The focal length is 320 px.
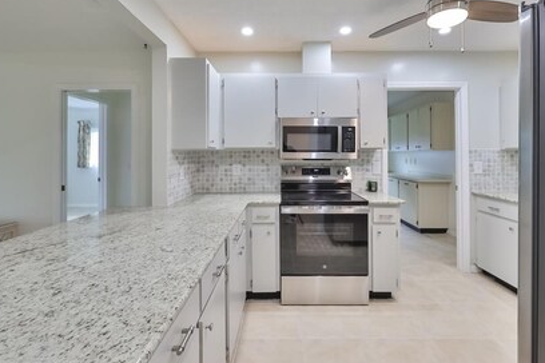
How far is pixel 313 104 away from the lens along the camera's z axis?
3040mm

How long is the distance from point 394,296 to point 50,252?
256 centimetres

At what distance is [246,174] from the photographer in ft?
11.3

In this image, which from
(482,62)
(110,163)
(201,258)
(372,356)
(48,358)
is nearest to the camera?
(48,358)

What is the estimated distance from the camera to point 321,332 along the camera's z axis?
7.81 ft

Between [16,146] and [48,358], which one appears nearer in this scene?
[48,358]

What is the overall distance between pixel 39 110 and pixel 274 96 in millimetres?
2321

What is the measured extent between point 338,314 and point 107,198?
3.89 m

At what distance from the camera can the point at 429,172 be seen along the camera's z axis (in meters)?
5.83

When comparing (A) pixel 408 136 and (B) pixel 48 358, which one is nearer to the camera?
(B) pixel 48 358

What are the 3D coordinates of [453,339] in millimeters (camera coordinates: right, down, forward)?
(1266, 1086, 2210)

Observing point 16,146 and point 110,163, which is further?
point 110,163

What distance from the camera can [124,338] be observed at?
78 centimetres

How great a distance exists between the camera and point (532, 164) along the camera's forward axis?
0.90 metres

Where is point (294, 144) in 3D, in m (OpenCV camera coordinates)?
(0.23, -0.37, 3.08)

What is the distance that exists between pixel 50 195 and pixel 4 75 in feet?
4.13

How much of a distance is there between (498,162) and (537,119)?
2.95 metres

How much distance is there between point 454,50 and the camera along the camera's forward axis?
3187mm

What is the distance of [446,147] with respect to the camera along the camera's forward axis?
15.3 feet

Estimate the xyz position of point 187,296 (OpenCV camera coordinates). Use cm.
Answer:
(-25, 34, 103)

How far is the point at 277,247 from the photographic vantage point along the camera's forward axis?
2855mm

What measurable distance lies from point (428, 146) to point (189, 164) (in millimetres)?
3752

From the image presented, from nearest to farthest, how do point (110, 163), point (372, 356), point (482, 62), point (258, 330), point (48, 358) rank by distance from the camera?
point (48, 358)
point (372, 356)
point (258, 330)
point (482, 62)
point (110, 163)
